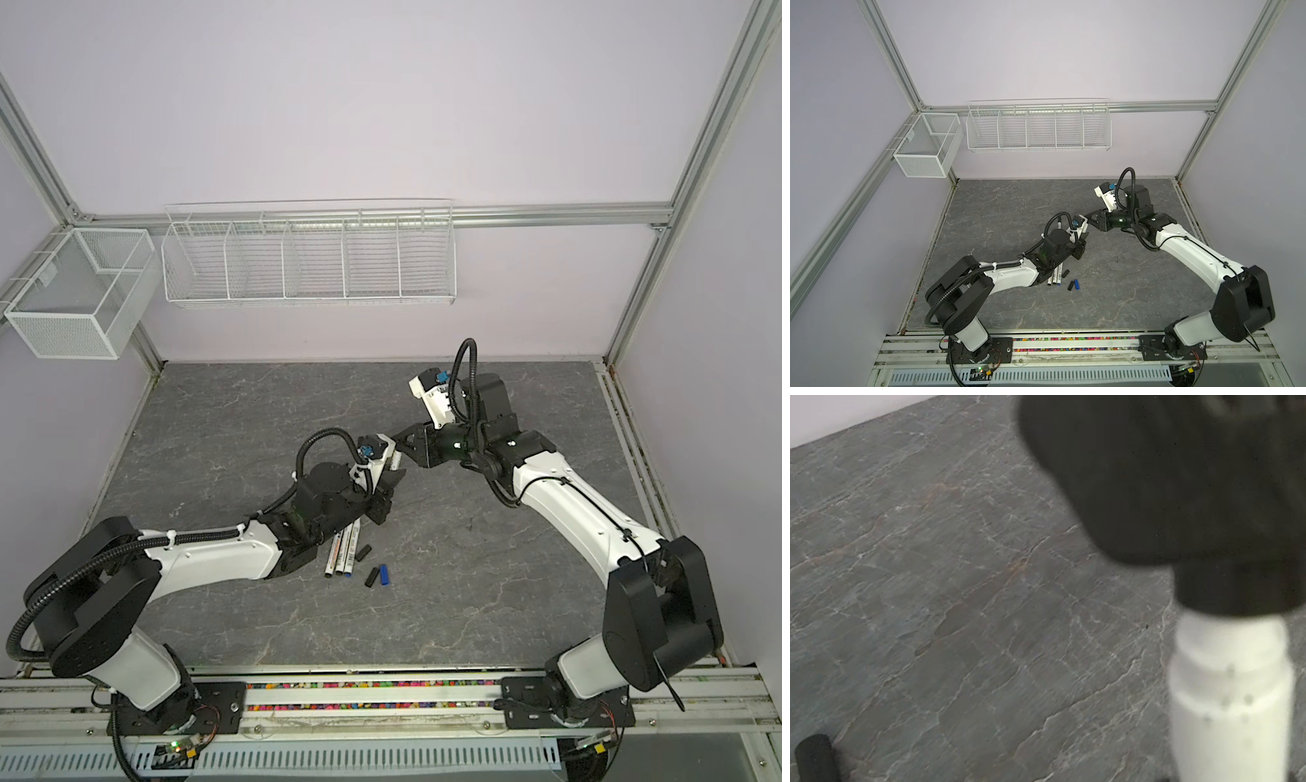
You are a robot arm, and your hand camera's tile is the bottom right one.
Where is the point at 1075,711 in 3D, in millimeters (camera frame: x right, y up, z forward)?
(17, -56, 280)

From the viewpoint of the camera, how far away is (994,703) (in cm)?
29.4

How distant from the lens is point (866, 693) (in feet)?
1.033

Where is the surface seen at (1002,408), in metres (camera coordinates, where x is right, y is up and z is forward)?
(-0.035, 0.140, 0.453)

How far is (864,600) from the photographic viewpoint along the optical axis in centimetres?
35.3

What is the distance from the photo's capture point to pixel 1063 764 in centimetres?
26.5

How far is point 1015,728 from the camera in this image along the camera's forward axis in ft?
0.928

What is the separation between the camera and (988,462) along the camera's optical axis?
411mm

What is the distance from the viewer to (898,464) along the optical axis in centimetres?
42.6

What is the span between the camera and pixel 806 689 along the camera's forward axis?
0.324m

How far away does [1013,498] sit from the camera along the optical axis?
38.2cm

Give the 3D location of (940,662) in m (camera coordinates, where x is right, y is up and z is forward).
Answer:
(-0.051, -0.035, 0.316)
